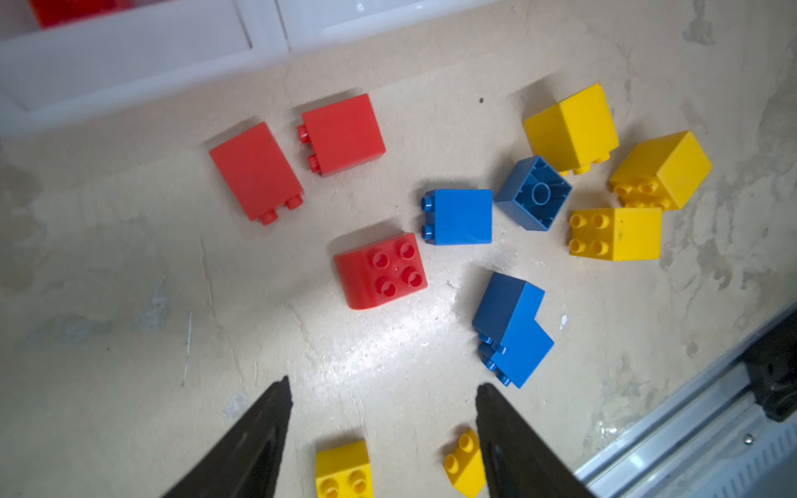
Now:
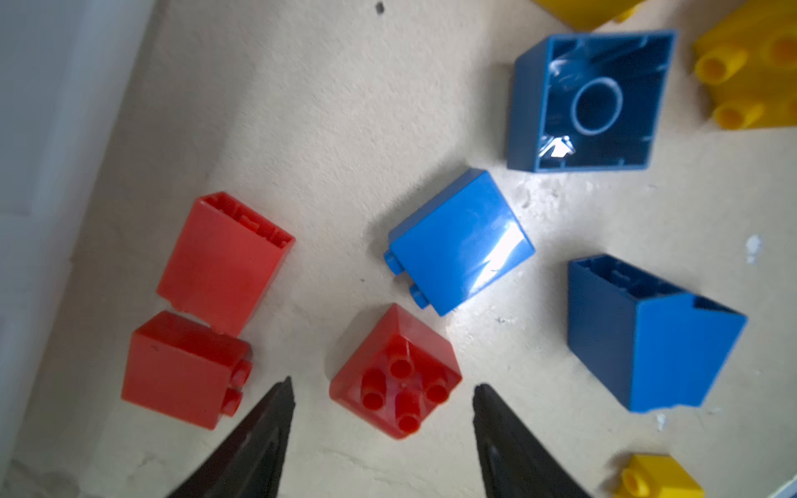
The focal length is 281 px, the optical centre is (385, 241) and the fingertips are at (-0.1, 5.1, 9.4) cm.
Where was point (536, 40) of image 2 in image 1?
[530, 156]
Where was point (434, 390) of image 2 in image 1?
[412, 280]
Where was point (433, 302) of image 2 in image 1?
[437, 234]
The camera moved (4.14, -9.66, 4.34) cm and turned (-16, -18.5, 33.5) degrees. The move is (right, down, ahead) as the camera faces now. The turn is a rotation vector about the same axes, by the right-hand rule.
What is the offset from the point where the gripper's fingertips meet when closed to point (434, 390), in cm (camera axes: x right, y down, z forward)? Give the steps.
Match in image 1: (412, 280)
Lens distortion: small
With the camera's turn undone = (412, 280) rotated by (16, 18.5, -33.5) degrees = (502, 153)
Shift in y = 153 - 390 = -237 px
Pixels from centre = 153 - 241 = -88 px
Depth = (focal length * move down - pixels from centre * move ahead) / shift = (281 * (-9.66) - (-88) * 4.34) / (-237) = (-2714.46 - (-381.92)) / (-237) = -2332.54 / (-237) = 9.8 cm
Right of the camera ≈ 1.7 cm
Down from the camera ≈ 4.9 cm
From the fingertips = (right, down, depth) - fingertips = (1.7, 4.9, 9.8) - (-0.1, 5.1, 9.4) = (1.8, -0.2, 0.4) cm
Would closing now pinch that exact spot? yes
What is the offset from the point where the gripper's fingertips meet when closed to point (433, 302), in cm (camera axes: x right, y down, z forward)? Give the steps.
Match in image 1: (437, 234)
Lens distortion: small
With the camera's turn undone = (437, 234) rotated by (16, 18.5, -33.5) degrees = (502, 88)
Shift in y = 88 - 302 = -214 px
Pixels from centre = 88 - 241 = -153 px
Depth = (focal length * move down - pixels from centre * move ahead) / shift = (281 * (-9.66) - (-153) * 4.34) / (-214) = (-2714.46 - (-664.02)) / (-214) = -2050.44 / (-214) = 9.6 cm
Right of the camera ≈ 1.6 cm
Down from the camera ≈ 1.9 cm
From the fingertips = (right, down, depth) - fingertips = (1.6, 1.9, 9.6) - (-0.1, 5.1, 9.4) = (1.7, -3.2, 0.2) cm
Would closing now pinch that exact spot? no
